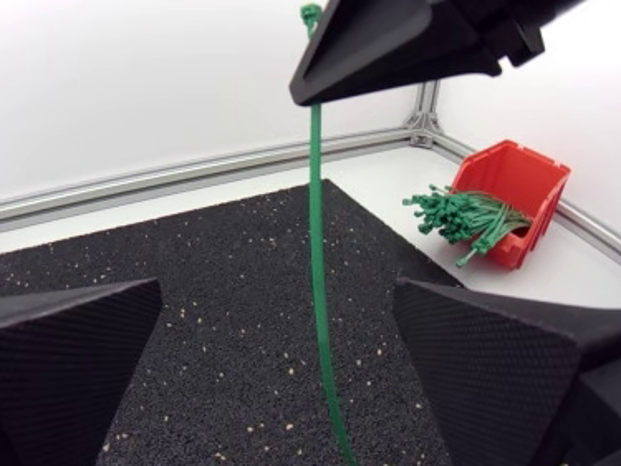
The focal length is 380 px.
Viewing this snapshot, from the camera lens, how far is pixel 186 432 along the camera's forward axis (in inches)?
10.63

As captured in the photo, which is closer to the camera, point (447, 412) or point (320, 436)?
point (447, 412)

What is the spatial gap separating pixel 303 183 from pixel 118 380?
2.001ft

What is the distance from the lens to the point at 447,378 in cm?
8.0

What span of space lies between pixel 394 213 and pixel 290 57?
13.25 inches

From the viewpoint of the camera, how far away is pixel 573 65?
53.9 cm

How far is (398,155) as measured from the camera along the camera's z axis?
0.832 meters

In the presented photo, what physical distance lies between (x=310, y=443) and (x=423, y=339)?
0.238 meters

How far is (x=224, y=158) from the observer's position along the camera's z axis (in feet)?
2.123

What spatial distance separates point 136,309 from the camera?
0.089 metres

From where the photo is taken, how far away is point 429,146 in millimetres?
871

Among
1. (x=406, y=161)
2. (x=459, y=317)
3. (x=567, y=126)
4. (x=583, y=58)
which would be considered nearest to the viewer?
(x=459, y=317)

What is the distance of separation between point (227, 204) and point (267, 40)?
297 mm

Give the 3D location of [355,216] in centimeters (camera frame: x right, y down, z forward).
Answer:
(6.8, -2.5, 57.1)

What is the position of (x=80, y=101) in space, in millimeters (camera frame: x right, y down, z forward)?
(-350, -193, 469)

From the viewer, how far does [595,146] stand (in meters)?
0.558

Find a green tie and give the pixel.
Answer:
(317, 251)

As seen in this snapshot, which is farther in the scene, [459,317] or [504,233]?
[504,233]
